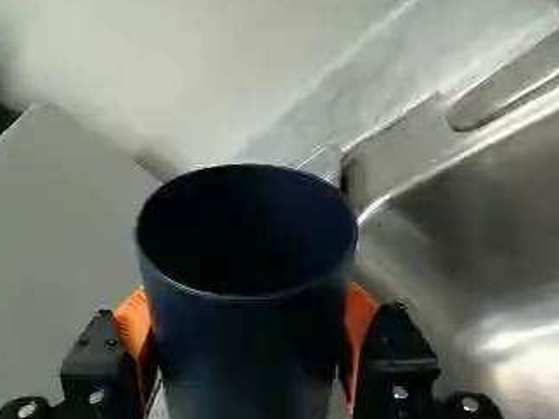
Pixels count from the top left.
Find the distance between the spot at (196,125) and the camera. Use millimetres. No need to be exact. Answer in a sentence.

The range from the camera to the spot at (196,125) is 583 mm.

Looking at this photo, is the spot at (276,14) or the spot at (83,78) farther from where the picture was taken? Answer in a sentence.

Between the spot at (83,78) and the spot at (276,14), the one that lies farther from the camera is the spot at (83,78).

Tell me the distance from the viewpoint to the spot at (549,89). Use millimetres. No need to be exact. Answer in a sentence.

The distance between the lens and the spot at (549,89) is 328 mm.

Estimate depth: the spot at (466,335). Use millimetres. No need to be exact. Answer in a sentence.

From the viewpoint of this photo, the spot at (466,335) is 449 mm away.

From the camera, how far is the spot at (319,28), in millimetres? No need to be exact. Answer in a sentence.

The depth of the spot at (319,28) is 462 mm.

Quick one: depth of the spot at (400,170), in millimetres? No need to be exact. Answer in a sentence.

The spot at (400,170) has a depth from the camera of 416 mm.

